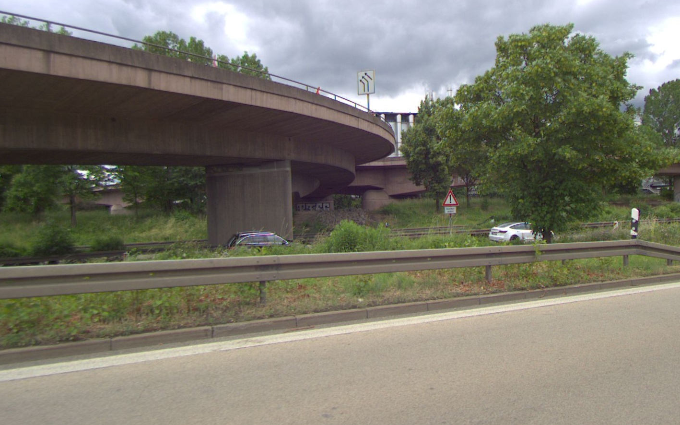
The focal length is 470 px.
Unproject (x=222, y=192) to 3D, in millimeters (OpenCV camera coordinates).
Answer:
(-6815, -1144, 28058)

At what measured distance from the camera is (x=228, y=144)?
2479 centimetres

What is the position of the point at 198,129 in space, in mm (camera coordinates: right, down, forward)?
(-6775, -3869, 23148)

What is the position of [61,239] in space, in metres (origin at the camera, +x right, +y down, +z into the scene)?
(-14.35, 1.33, 25.32)

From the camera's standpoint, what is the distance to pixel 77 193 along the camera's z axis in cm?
4071

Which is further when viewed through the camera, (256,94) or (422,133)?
(422,133)

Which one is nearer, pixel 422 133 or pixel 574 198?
pixel 574 198

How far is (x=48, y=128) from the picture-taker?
17.8 m

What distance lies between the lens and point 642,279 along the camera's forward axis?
9189 millimetres

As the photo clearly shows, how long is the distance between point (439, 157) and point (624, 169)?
37440mm

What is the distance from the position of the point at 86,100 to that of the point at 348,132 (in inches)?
709

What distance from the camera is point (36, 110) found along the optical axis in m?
17.6

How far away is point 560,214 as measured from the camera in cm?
1515

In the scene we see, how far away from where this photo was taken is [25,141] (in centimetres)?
1729

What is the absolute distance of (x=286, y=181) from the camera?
29.2m

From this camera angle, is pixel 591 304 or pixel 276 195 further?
pixel 276 195

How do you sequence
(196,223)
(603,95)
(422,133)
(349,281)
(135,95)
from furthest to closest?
(422,133), (196,223), (135,95), (603,95), (349,281)

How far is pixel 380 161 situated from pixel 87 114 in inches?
2172

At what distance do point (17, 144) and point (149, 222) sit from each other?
93.5ft

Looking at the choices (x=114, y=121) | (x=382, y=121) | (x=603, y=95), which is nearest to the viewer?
(x=603, y=95)

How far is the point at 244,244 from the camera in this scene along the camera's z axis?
14156mm

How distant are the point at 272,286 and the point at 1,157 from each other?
660 inches

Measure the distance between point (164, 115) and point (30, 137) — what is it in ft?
17.1
